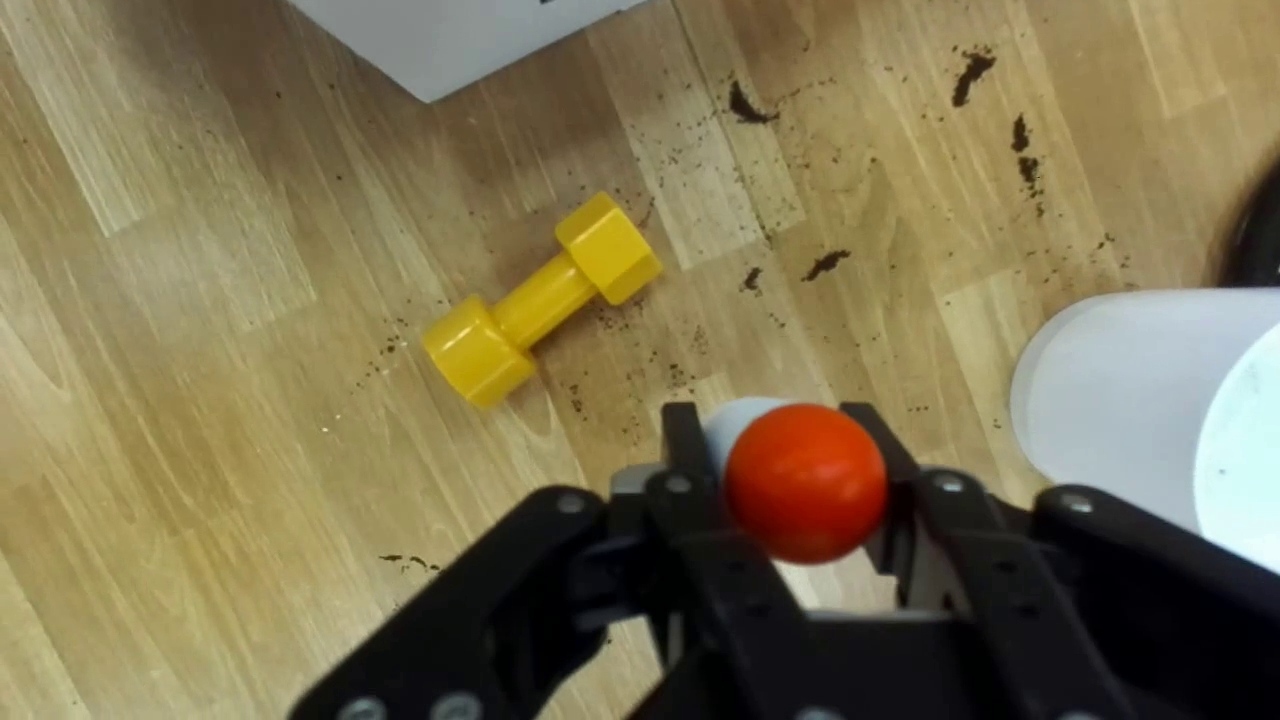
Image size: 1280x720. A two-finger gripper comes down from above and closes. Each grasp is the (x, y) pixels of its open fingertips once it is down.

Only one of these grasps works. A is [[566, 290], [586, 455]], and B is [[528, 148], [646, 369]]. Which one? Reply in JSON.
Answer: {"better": "B", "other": "finger_hits_object"}

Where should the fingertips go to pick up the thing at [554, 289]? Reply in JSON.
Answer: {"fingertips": [[508, 248], [588, 348]]}

